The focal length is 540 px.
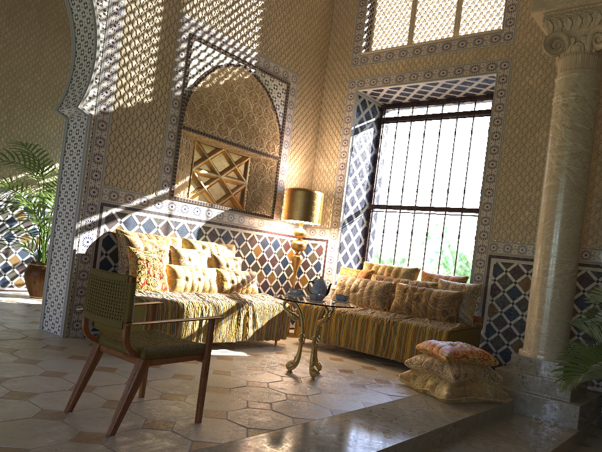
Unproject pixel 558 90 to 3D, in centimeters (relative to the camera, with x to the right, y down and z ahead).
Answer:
(361, -190, 771)

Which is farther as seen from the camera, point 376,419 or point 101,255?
point 101,255

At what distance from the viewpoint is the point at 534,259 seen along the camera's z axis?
767 centimetres

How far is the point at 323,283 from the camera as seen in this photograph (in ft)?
22.9

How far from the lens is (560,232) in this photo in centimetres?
737

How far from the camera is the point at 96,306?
435 cm

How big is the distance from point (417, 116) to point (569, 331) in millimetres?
5435

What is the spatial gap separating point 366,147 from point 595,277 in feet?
17.0

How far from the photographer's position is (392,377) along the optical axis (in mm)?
7524

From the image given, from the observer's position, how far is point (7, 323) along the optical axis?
7948 millimetres

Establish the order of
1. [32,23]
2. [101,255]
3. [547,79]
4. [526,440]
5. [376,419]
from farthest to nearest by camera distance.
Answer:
1. [32,23]
2. [547,79]
3. [101,255]
4. [526,440]
5. [376,419]

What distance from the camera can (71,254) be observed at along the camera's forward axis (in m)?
7.47

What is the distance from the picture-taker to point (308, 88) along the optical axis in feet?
36.7

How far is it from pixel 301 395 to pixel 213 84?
5.62 metres

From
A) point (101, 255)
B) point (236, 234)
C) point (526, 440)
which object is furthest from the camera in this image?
point (236, 234)

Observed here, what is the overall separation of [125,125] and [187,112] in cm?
117

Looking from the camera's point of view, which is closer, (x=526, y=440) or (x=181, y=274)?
(x=526, y=440)

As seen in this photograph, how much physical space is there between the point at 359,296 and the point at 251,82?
4302 millimetres

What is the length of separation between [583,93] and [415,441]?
17.5 feet

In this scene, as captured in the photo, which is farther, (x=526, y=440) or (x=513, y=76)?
(x=513, y=76)

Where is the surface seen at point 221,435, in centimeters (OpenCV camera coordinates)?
(-64, 169, 429)

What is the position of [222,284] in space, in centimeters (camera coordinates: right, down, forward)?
(-125, 93, 863)

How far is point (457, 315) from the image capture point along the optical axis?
27.8ft
